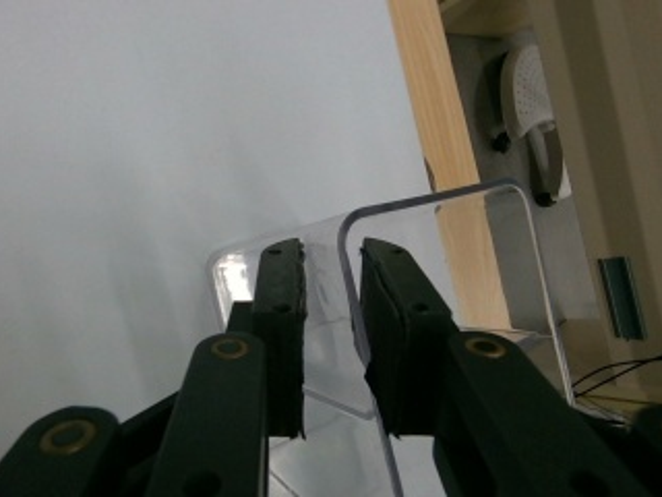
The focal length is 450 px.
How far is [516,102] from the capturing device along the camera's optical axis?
5.208 feet

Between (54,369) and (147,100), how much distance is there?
4.06 inches

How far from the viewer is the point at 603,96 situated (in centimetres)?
113.5

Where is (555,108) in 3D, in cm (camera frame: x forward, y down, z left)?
(121.7, -36.4, -58.0)

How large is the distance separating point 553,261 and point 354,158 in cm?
183.2

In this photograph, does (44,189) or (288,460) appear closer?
(44,189)

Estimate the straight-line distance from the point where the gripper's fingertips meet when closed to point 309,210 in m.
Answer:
0.110

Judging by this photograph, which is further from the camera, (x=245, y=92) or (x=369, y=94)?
(x=369, y=94)

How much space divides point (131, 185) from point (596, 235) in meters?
1.304

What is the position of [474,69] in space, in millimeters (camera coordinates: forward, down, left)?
(1640, -636, -506)

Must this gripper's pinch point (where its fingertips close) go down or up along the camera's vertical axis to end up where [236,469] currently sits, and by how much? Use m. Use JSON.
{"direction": "down", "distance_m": 0.018}

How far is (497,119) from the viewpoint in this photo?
170.2 cm

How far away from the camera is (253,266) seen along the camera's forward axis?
19.3 centimetres

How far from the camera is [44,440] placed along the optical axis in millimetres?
52

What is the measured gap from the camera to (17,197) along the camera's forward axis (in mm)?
135

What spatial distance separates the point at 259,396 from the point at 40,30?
156mm

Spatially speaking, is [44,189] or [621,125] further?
[621,125]

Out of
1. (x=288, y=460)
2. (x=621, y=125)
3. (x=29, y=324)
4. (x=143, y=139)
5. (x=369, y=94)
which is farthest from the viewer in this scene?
(x=621, y=125)

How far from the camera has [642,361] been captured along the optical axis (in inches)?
47.85

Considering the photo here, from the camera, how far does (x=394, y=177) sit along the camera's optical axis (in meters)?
0.267

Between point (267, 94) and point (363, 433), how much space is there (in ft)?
0.560

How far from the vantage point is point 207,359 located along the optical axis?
0.219 feet

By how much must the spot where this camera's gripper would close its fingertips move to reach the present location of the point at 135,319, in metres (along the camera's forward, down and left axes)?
(0.043, 0.019, 0.070)

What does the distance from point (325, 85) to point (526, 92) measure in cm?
161.3

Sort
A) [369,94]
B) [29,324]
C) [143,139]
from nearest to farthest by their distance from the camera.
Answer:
[29,324] → [143,139] → [369,94]

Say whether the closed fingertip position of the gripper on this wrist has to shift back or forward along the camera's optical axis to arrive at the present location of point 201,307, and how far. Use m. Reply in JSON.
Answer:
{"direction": "forward", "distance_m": 0.062}

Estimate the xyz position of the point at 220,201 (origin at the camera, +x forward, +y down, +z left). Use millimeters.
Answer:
(186, -20, 47)
